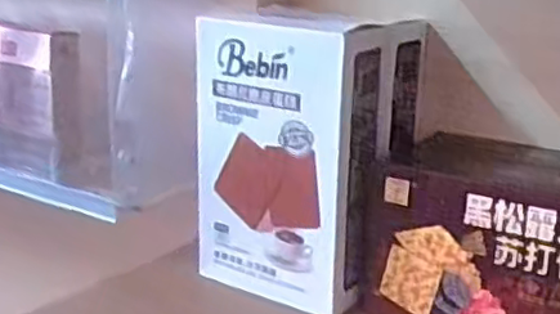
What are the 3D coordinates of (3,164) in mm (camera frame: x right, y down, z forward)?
(-192, 5, 566)

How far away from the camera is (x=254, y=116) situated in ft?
1.42

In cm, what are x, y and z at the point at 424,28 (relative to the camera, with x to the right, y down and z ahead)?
(8.6, -7.7, 47.5)

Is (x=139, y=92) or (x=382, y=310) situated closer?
(x=382, y=310)

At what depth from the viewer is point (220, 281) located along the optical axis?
46.6 centimetres

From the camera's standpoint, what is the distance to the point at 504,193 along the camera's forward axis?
38.0 centimetres

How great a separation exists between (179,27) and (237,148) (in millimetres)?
108

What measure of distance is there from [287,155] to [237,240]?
0.218ft

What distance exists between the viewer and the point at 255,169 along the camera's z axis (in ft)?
1.45

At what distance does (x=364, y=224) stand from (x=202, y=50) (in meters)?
0.13

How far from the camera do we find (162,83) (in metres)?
0.50

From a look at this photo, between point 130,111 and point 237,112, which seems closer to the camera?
point 237,112

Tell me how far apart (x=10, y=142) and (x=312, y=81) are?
0.817 ft

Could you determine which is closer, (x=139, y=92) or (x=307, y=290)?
(x=307, y=290)

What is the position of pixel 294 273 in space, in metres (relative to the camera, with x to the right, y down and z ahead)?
(0.008, 0.064, 0.443)

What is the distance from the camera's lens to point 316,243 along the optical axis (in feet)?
1.40

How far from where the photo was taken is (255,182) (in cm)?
44.4

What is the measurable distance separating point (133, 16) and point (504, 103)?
22.1cm

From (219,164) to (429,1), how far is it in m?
0.16

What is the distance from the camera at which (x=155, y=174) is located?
0.51 meters

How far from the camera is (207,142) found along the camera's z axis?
45.8 cm
